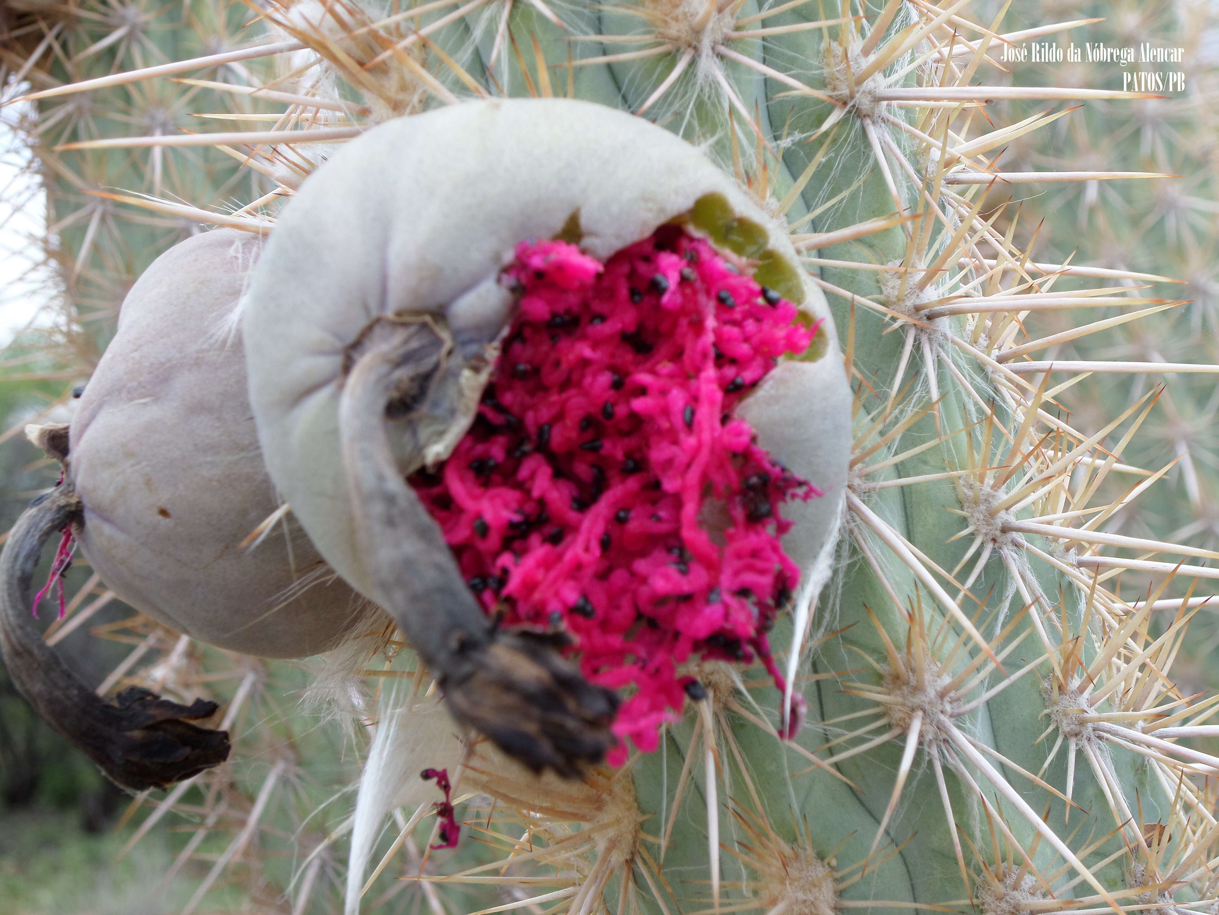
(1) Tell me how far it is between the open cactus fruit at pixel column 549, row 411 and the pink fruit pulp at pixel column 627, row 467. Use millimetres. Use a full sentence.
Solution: Going straight from the open cactus fruit at pixel column 549, row 411 to the pink fruit pulp at pixel column 627, row 467 covers 8 mm.
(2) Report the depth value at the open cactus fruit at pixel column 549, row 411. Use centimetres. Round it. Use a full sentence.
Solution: The distance between the lens and the open cactus fruit at pixel column 549, row 411 is 11 cm.
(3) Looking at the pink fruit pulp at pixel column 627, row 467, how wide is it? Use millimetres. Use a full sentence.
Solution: Width-wise, the pink fruit pulp at pixel column 627, row 467 comes in at 33 mm.
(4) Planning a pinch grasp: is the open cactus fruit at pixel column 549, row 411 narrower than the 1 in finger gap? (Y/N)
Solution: N.
